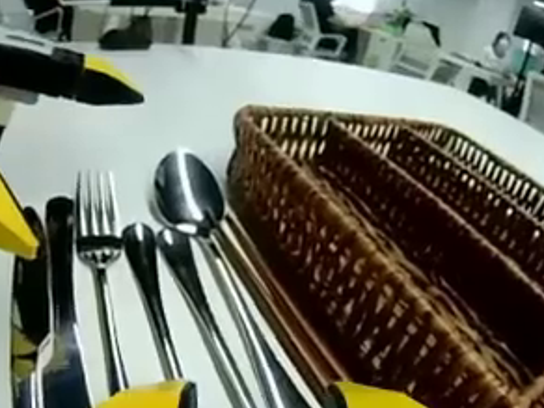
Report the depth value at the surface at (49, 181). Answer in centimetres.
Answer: 24.2 centimeters
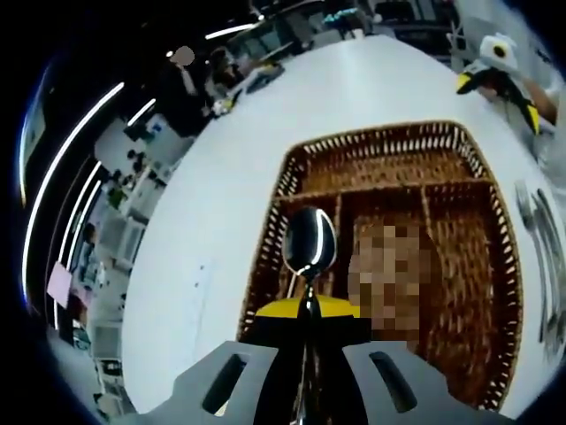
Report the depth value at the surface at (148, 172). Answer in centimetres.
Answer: 191.2 centimeters
